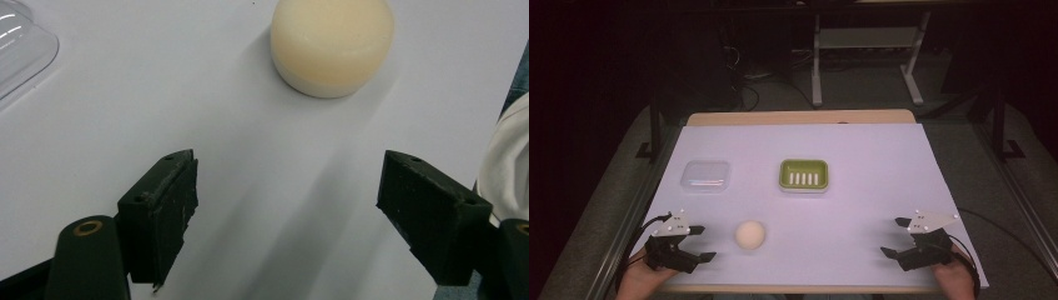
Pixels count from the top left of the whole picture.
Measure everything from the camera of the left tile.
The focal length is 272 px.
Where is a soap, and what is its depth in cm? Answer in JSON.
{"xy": [332, 45], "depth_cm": 13.2}
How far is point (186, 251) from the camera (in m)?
0.128
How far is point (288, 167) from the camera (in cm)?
14.6
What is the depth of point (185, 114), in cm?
15.7
